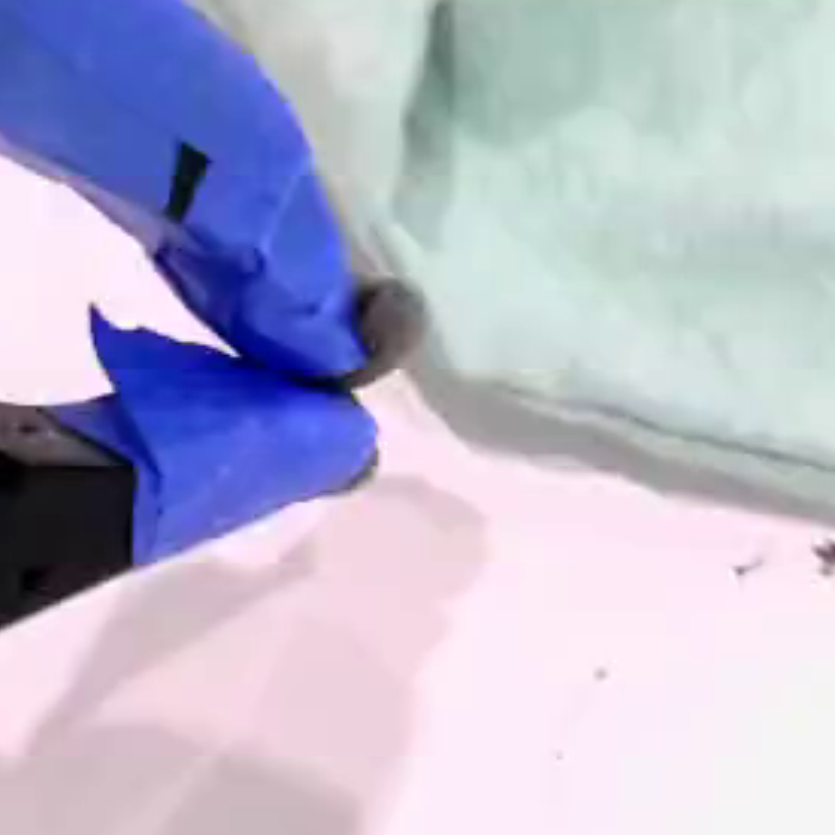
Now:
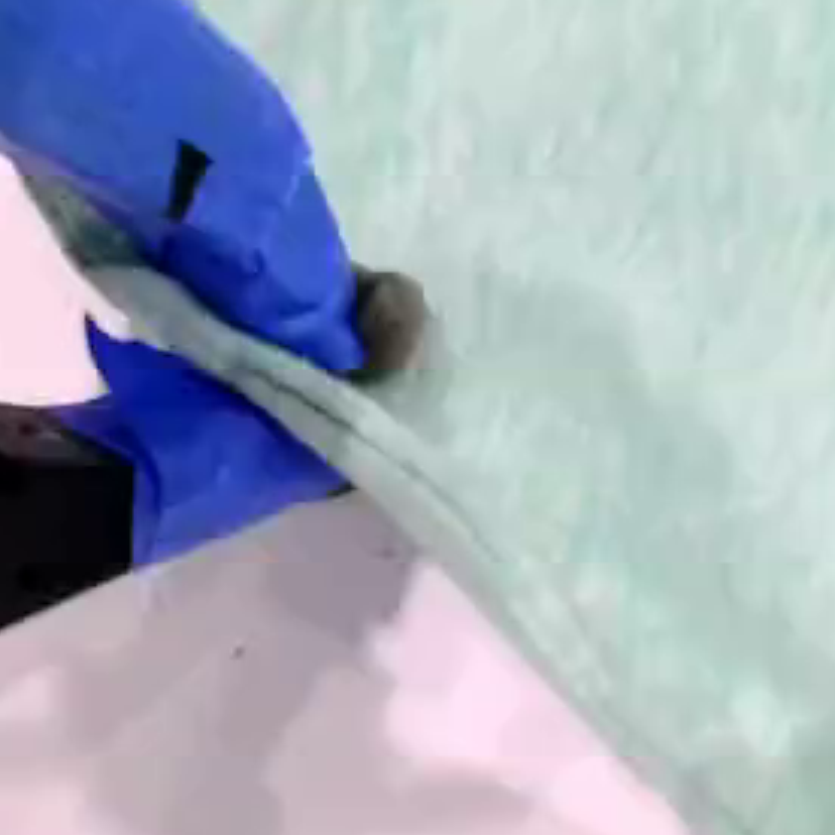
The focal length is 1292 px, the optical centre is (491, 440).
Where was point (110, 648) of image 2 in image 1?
out of view
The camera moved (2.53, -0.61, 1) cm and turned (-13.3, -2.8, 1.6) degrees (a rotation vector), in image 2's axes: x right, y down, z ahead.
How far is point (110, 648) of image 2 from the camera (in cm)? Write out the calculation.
Same point in image 1: out of view, so can't triangulate
Depth by eye ≈ 14.6 cm
